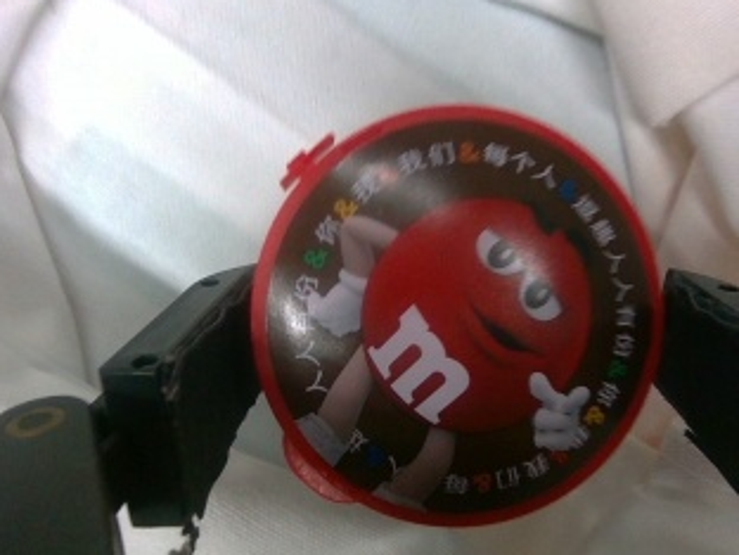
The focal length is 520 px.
Input: Camera-to-surface at (48, 209) range, in centimeters?
Output: ~14.3 centimetres.
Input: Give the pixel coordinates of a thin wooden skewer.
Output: This image doesn't seem to have a thin wooden skewer in it.
Input: Where in the image can you see a round candy tub?
Output: (455, 316)
Input: Compute the depth of the surface at (174, 349) in camera coordinates. Give it in centimeters.
Output: ~7.1 centimetres.
